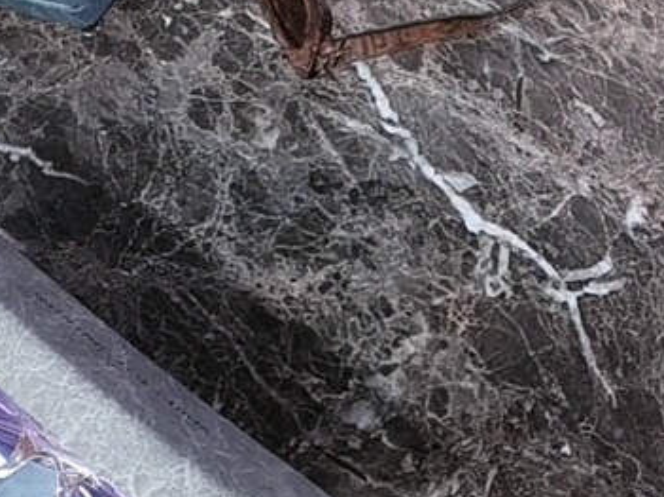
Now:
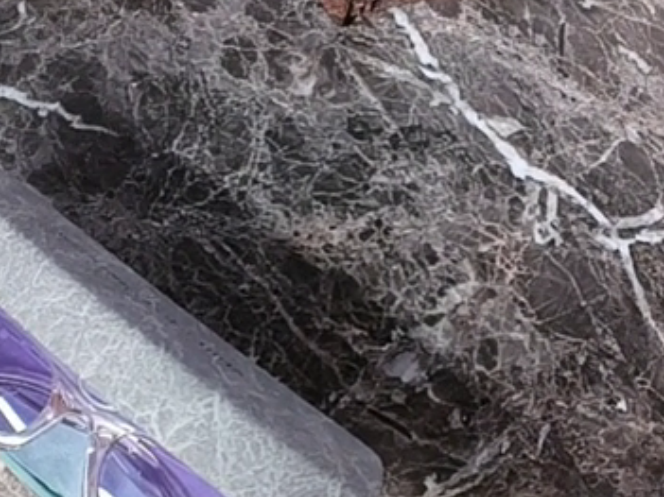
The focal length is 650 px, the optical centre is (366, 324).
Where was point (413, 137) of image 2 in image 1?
[371, 191]
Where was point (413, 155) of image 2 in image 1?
[371, 210]
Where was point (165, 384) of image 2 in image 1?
[140, 451]
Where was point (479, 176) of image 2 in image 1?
[434, 231]
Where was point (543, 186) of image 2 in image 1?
[496, 240]
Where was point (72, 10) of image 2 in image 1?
[43, 53]
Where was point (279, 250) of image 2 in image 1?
[242, 301]
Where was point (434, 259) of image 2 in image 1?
[389, 312]
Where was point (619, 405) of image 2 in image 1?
[563, 449]
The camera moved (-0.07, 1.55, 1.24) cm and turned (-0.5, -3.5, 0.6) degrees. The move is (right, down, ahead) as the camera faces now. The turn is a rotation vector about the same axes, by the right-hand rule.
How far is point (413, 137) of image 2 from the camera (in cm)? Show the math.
Same point in image 1: (371, 191)
Lens distortion: too large to triangulate
Depth by eye ~ 22.7 cm
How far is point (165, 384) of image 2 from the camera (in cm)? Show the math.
Same point in image 1: (140, 451)
Lens distortion: too large to triangulate
Depth by eye ~ 13.0 cm
